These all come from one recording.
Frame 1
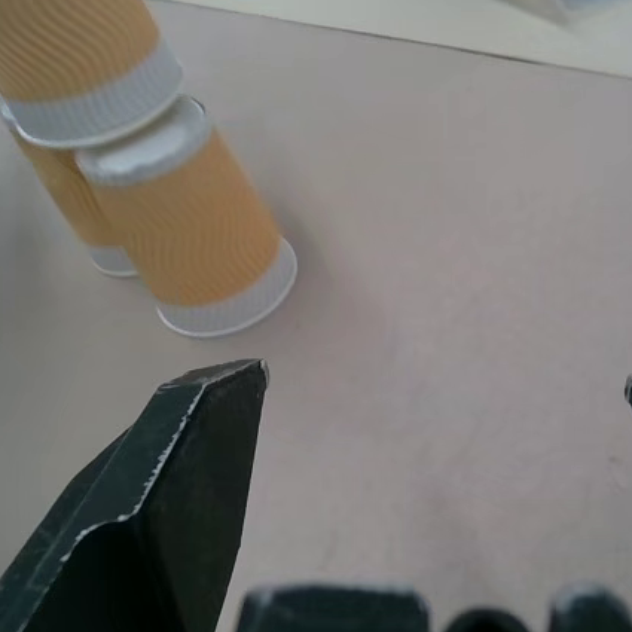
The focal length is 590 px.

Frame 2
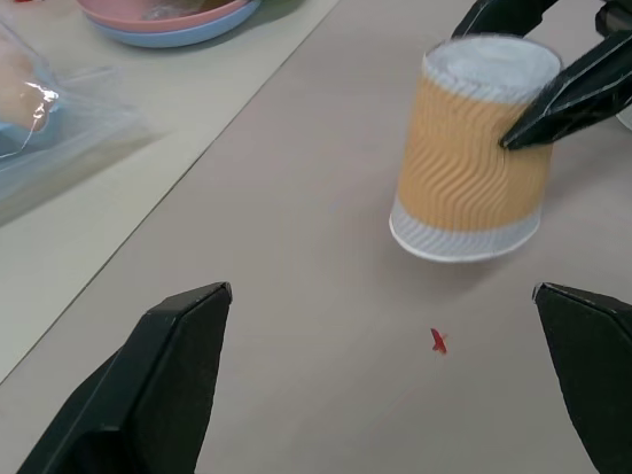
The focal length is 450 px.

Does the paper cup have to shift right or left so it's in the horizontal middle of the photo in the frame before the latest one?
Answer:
right
